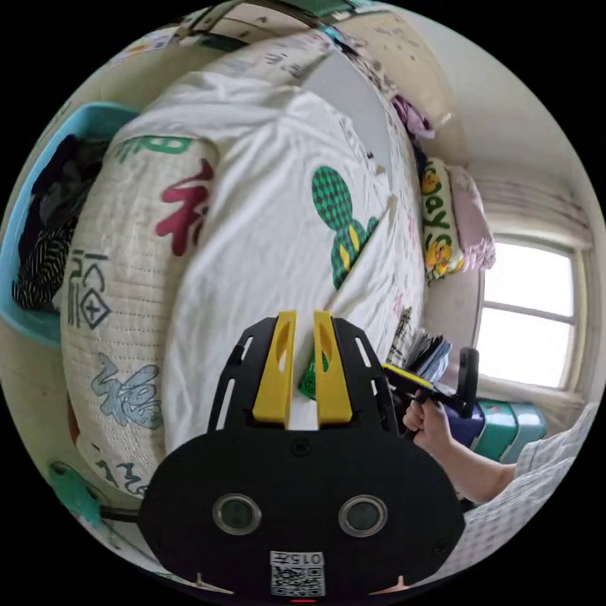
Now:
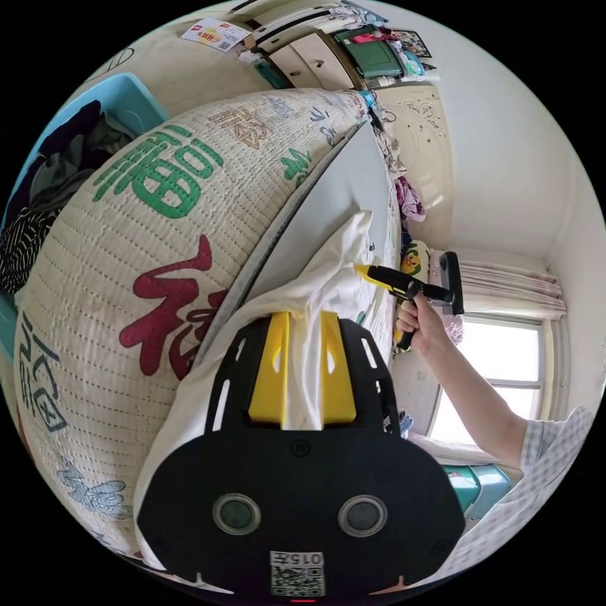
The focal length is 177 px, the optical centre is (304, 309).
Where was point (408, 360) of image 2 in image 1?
[443, 289]
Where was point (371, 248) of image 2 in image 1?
[370, 157]
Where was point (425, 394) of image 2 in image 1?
[463, 319]
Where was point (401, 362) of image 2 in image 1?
[436, 290]
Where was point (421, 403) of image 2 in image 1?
[461, 329]
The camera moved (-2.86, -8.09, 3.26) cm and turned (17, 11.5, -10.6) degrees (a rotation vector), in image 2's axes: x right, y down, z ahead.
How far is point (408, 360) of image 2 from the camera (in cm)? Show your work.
Match in image 1: (443, 289)
Lens distortion: too large to triangulate
Estimated depth ≈ 158.9 cm
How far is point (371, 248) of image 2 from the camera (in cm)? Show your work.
Match in image 1: (370, 157)
Lens distortion: too large to triangulate
Estimated depth ≈ 43.5 cm
